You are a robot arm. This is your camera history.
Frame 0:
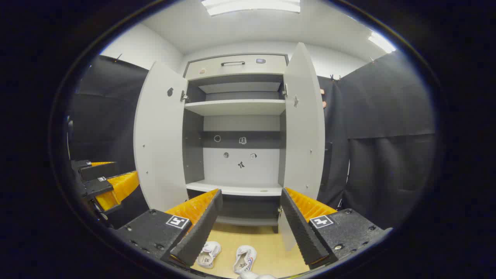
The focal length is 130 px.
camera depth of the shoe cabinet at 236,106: 58.5 cm
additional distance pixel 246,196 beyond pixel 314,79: 53.9 cm
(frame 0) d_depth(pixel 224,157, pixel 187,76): 26.9 cm
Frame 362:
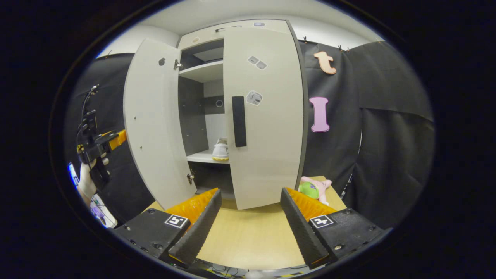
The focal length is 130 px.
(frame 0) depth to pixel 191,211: 9.0 cm
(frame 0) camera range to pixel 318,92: 22.3 cm
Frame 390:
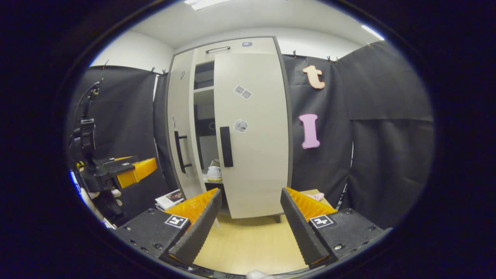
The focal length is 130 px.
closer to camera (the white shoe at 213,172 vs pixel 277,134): Pixel 277,134
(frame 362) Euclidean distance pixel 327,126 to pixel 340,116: 16.7 cm
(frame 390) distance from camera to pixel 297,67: 89.6 cm
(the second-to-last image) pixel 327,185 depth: 68.8 cm
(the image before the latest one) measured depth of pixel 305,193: 65.9 cm
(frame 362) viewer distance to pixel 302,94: 35.1 cm
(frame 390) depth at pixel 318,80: 86.9 cm
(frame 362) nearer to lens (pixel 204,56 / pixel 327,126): Pixel 204,56
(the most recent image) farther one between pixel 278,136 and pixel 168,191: Pixel 168,191
